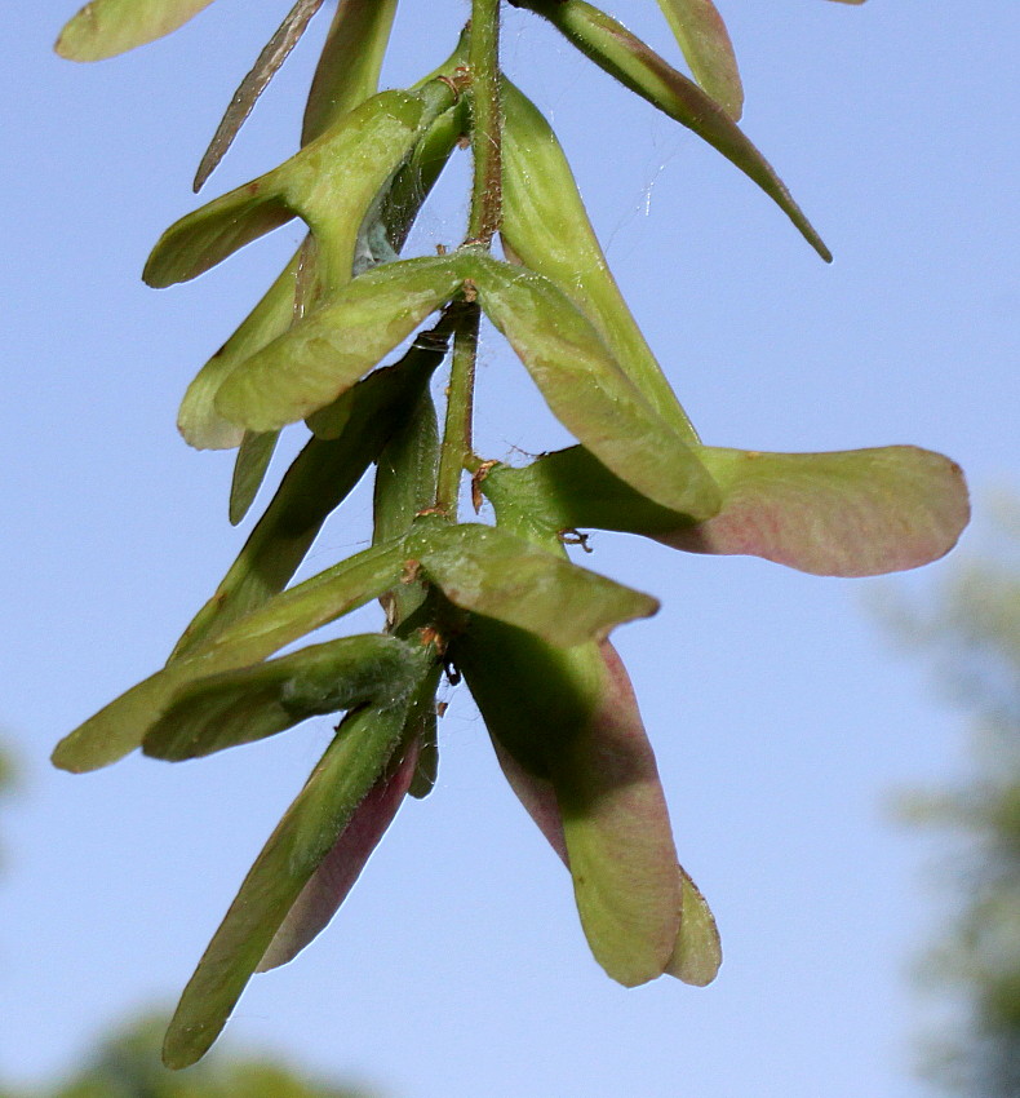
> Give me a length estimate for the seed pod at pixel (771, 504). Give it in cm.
3.5
